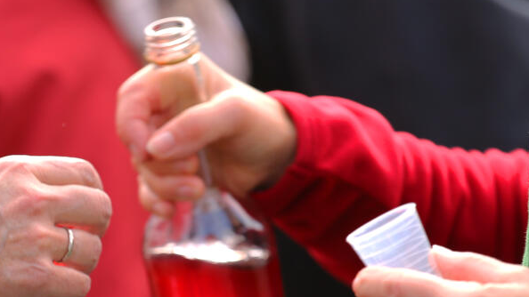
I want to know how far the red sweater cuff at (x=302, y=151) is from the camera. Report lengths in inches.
Around 38.5 inches.
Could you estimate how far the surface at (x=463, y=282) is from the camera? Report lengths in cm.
Maybe 80.0 centimeters.
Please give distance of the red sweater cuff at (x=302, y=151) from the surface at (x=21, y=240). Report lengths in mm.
I'd say 217 millimeters.
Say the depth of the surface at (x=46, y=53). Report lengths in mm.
It's 1033 millimeters away.
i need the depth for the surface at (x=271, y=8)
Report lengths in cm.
It's about 118.3 centimeters away.
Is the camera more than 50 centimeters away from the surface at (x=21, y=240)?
Yes.
